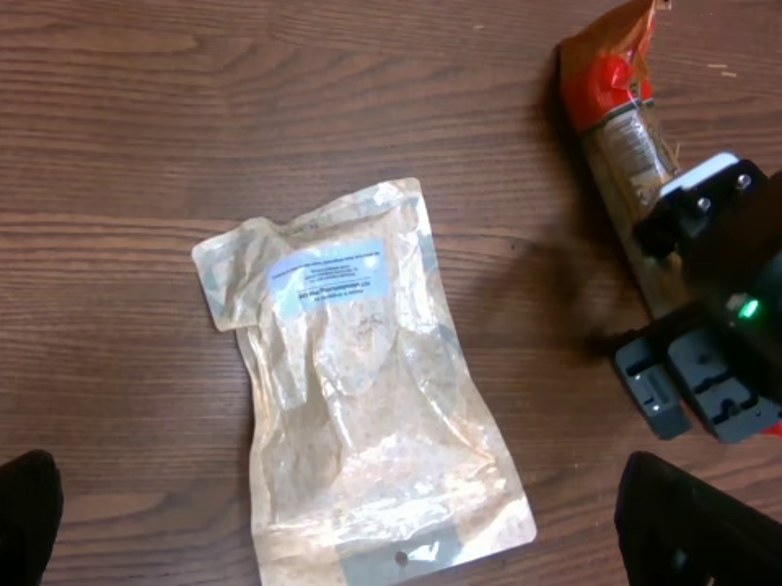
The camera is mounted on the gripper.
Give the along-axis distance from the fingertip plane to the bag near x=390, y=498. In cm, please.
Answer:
About 14.6cm.
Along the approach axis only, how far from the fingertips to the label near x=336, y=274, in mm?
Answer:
About 211mm.
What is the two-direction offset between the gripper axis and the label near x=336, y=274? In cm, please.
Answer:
Right by 0.4cm, down by 5.3cm.
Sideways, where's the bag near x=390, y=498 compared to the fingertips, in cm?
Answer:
Right by 3.4cm.
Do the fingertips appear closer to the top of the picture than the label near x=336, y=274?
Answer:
No.
